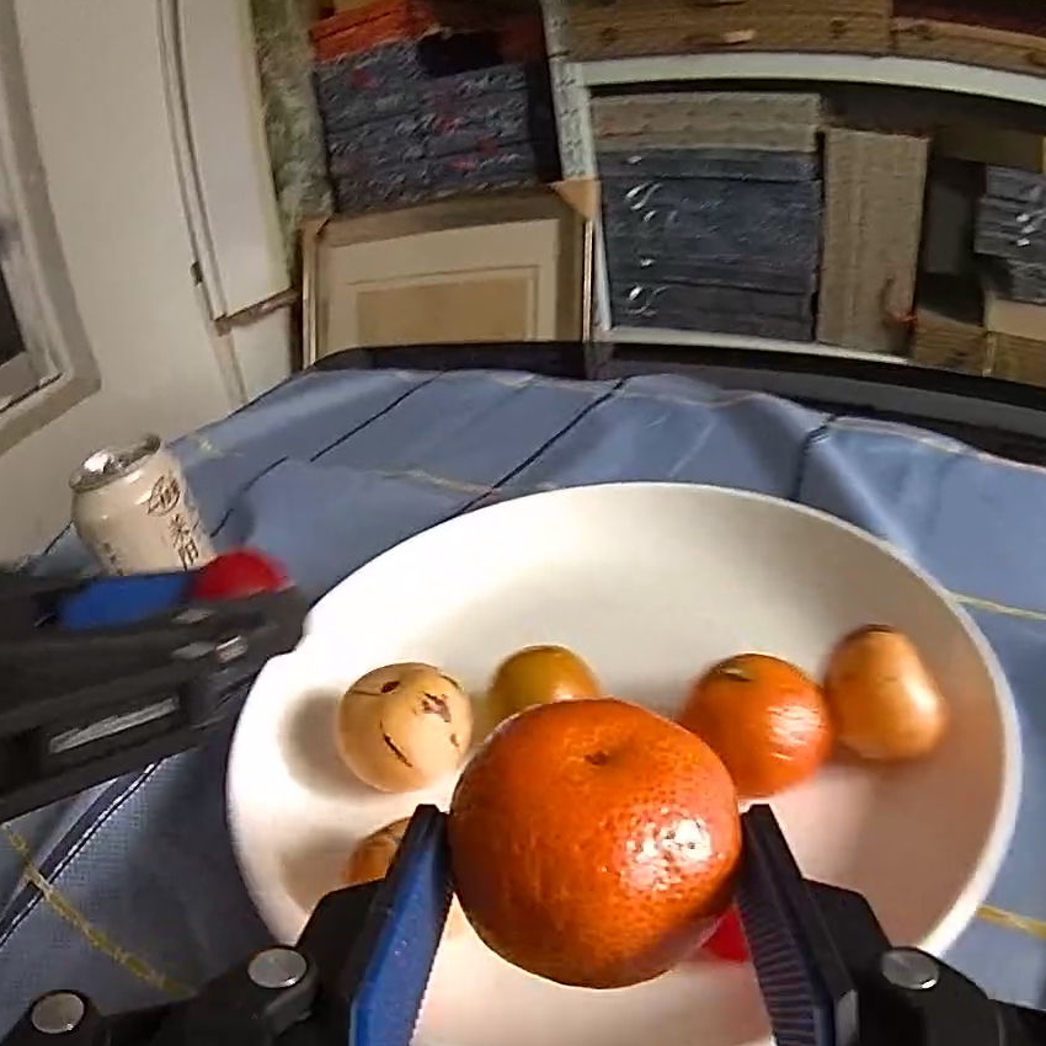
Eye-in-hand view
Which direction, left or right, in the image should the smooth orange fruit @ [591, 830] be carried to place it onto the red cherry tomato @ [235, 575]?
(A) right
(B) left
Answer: B
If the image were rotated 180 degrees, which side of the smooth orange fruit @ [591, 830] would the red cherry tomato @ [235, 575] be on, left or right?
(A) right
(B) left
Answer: A
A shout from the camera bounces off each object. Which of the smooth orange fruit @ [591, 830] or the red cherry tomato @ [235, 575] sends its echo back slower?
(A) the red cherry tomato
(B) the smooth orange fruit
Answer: A
